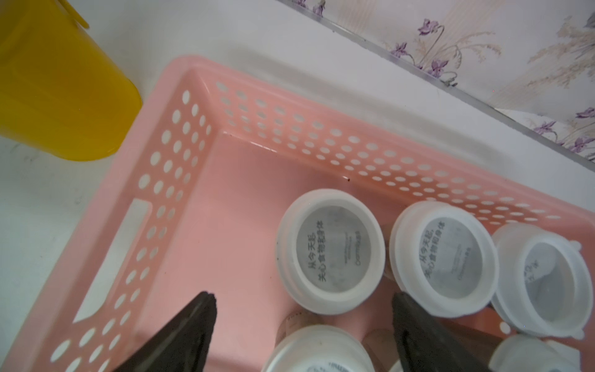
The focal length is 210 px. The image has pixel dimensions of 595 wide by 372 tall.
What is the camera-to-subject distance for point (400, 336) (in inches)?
3.40

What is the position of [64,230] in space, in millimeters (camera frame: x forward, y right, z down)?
(175, -196, 36)

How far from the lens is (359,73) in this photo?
263 millimetres

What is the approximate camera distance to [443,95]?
0.904ft

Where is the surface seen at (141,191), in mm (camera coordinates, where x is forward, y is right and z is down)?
(133, -99, 4)

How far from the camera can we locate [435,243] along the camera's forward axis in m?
0.14

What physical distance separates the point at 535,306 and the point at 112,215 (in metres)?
0.28

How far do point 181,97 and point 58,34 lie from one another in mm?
73

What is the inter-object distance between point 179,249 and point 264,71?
0.644 ft

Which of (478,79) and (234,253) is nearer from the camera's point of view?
(234,253)

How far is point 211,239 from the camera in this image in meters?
0.19

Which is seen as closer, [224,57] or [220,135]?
[220,135]

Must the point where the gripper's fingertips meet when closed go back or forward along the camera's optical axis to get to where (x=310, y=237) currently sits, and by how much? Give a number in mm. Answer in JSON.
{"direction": "forward", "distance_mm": 32}

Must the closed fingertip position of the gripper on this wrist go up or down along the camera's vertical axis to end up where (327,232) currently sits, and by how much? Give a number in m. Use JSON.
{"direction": "up", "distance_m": 0.023}

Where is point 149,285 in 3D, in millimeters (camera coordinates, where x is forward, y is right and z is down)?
(173, -123, 78)

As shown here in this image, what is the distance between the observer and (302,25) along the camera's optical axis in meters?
0.27

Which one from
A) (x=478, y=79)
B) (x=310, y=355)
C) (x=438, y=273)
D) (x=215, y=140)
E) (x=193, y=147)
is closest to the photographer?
(x=310, y=355)

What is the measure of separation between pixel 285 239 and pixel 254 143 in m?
0.12

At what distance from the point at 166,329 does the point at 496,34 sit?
389 millimetres

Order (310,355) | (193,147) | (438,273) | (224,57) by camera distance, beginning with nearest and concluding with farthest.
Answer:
(310,355) < (438,273) < (193,147) < (224,57)

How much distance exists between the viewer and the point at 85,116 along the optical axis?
0.545 feet

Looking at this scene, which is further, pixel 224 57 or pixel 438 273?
pixel 224 57

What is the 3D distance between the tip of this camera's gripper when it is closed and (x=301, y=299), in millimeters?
30

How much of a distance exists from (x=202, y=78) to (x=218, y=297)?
0.17 metres

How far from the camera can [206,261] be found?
185 millimetres

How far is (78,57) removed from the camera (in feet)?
0.46

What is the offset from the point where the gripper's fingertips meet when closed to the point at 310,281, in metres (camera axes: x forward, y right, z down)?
(0.026, 0.007, 0.002)
